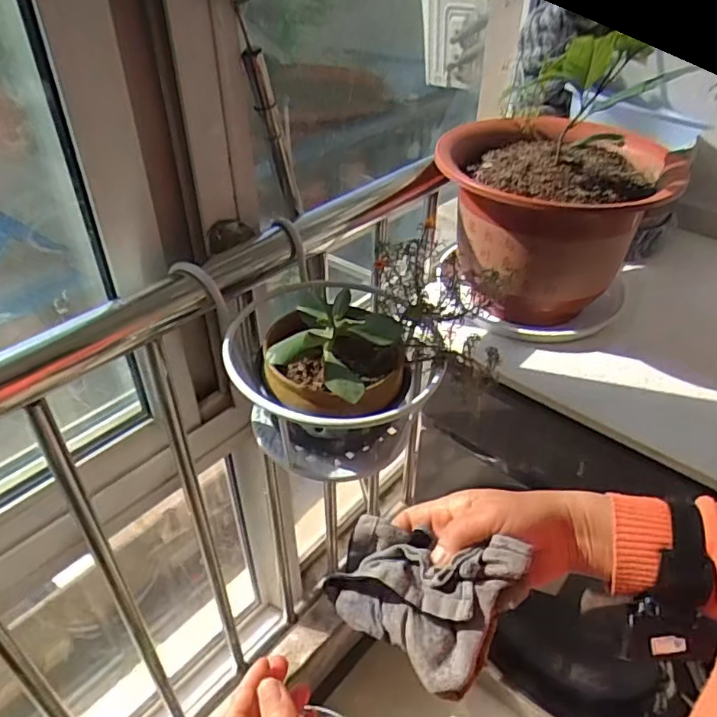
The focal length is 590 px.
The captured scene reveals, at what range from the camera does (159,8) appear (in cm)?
52.6

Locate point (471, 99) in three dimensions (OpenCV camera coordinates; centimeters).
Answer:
(19.2, -43.9, 100.1)

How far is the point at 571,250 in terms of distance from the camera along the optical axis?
724mm

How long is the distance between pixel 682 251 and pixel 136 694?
1.269 meters

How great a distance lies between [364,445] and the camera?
636mm

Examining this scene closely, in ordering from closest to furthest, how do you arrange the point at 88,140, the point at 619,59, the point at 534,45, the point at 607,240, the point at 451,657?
the point at 451,657, the point at 88,140, the point at 619,59, the point at 607,240, the point at 534,45

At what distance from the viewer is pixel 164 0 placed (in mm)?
523

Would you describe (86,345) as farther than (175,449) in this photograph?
No

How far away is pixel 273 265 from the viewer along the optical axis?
66.4cm

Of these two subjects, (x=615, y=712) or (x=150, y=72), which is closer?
(x=150, y=72)

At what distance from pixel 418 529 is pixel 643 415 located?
1.383 feet

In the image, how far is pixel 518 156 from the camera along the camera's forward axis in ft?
2.684

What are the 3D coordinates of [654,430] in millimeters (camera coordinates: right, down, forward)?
(359, 87, 717)

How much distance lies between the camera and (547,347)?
2.662ft

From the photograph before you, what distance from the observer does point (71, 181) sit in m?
0.542

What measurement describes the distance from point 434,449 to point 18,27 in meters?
0.999

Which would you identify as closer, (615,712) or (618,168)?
(618,168)

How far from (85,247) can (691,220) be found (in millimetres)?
924

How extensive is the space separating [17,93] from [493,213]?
0.510 metres

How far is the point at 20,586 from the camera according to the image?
66.1 cm

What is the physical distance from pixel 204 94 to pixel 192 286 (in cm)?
21.2

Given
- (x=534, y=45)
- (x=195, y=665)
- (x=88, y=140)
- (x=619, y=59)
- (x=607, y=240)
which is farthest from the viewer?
(x=195, y=665)

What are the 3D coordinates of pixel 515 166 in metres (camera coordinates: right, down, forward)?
(0.211, -0.259, 0.795)
